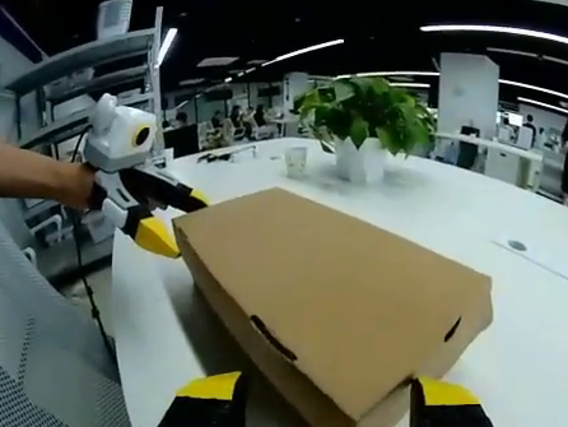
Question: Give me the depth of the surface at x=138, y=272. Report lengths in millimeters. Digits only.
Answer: 377

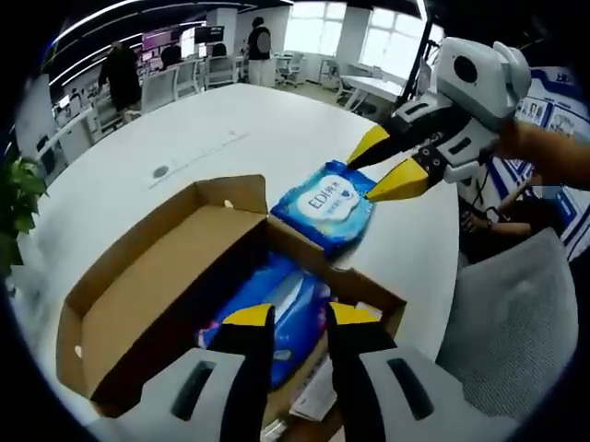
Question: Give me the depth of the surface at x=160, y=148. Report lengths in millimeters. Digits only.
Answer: 388

